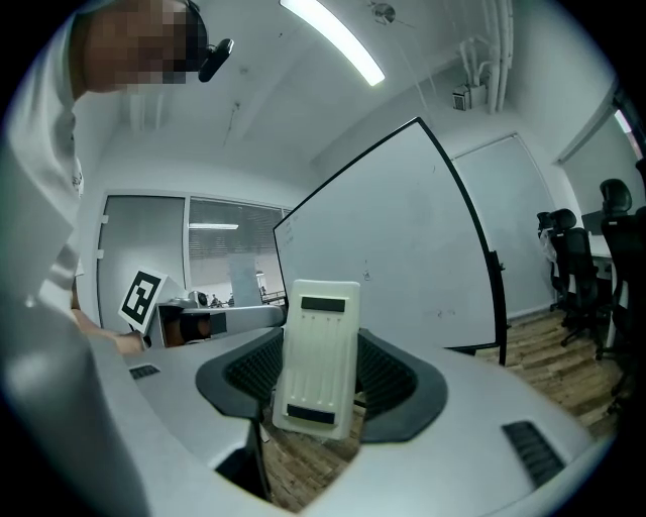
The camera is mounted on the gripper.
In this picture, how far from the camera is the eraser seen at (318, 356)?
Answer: 90mm
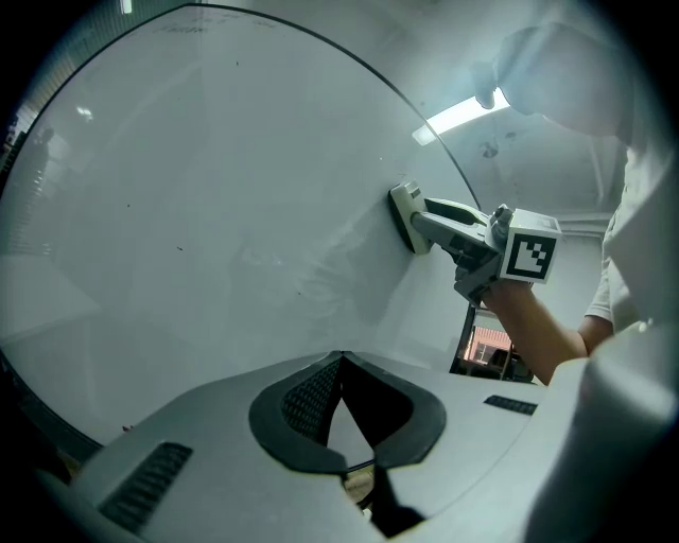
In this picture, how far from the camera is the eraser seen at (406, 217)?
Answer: 214mm
